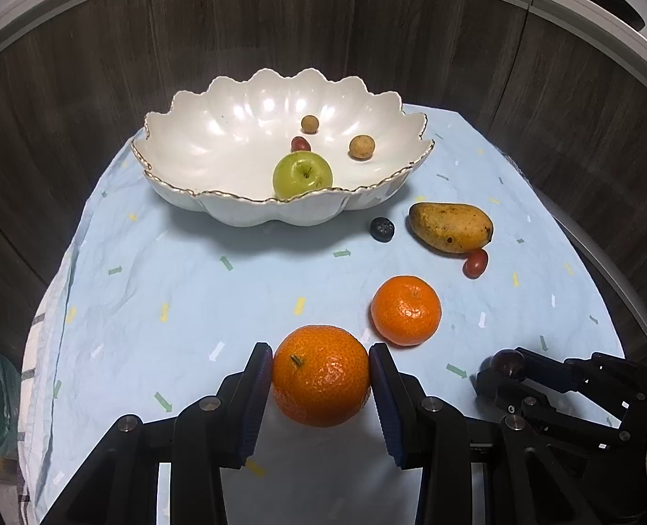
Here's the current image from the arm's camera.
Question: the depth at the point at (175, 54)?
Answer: 0.34 m

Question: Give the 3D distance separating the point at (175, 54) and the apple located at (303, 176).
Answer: 0.39 m

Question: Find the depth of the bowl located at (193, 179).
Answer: 0.25 m

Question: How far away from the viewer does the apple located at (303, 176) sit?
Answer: 0.21 m

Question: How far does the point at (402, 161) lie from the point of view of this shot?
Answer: 0.25 m

